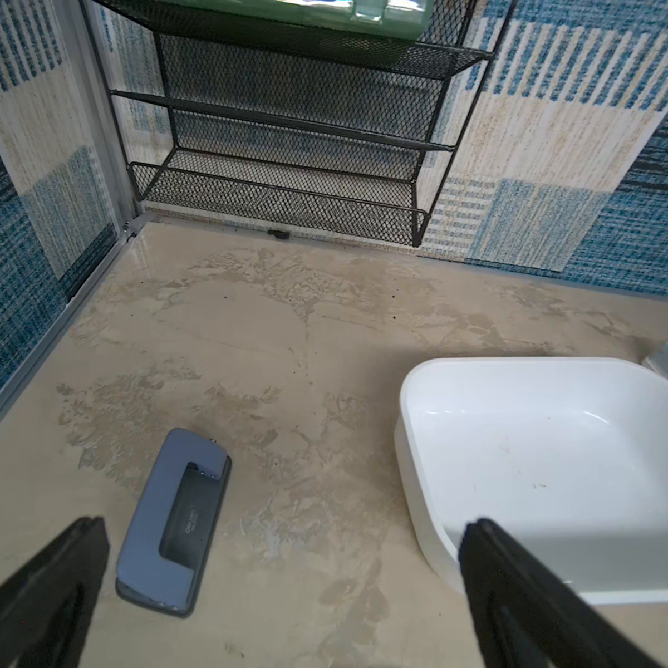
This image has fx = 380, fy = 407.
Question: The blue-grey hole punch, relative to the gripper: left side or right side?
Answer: left

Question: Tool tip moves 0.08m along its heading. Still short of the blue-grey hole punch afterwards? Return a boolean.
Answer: True

